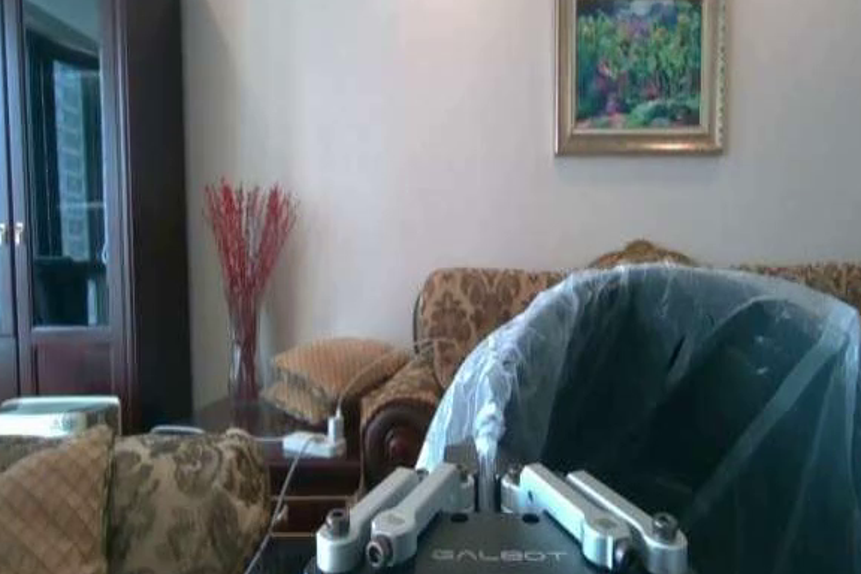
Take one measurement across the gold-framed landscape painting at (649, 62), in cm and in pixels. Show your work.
Real size ≈ 81.3 cm
Edge pixels: (556, 62), (724, 62)
Size in the image = 724 - 556 = 168 px
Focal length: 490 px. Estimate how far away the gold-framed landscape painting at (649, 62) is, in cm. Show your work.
Depth = focal length · real size / size in the image = 490 · 81.3 / 168 = 237.1 cm
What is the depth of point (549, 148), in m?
2.384
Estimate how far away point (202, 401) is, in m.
2.388
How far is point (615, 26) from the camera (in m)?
2.345
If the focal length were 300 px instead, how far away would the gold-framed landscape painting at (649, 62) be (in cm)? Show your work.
Depth = focal length · real size / size in the image = 300 · 81.3 / 168 = 145.2 cm
